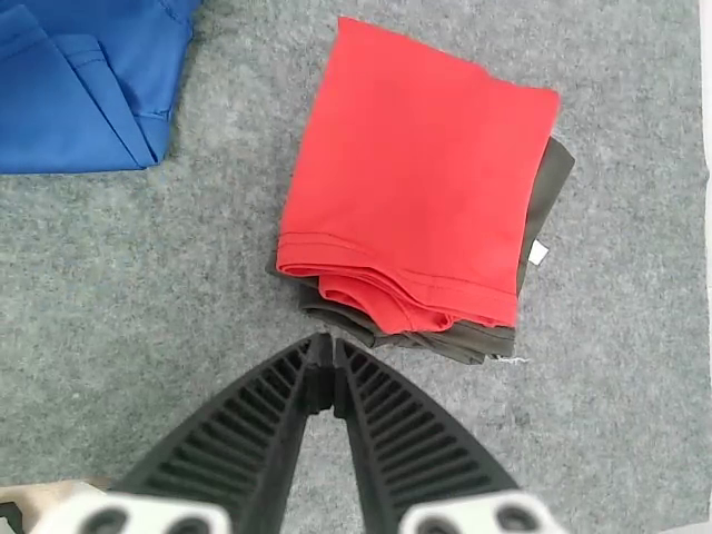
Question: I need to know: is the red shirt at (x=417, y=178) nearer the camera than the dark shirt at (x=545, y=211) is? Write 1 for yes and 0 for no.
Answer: 1

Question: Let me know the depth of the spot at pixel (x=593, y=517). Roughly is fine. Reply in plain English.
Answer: From the viewpoint of this photo, the spot at pixel (x=593, y=517) is 38 centimetres away.

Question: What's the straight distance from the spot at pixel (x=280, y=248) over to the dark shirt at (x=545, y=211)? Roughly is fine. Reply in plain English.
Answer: Measured in 3D, the distance from the spot at pixel (x=280, y=248) to the dark shirt at (x=545, y=211) is 18 centimetres.

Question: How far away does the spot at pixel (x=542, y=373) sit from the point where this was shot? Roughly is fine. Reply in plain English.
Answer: The z-distance from the camera to the spot at pixel (x=542, y=373) is 37 centimetres.

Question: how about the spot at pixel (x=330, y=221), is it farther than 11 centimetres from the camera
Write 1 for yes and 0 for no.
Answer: 1

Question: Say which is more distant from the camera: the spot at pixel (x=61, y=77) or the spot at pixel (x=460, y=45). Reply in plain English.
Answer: Comparing how far the spot at pixel (x=61, y=77) and the spot at pixel (x=460, y=45) are from the camera, the farther is the spot at pixel (x=460, y=45).

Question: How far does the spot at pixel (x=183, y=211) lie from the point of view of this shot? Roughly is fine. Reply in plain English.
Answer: The depth at the spot at pixel (x=183, y=211) is 28 centimetres.

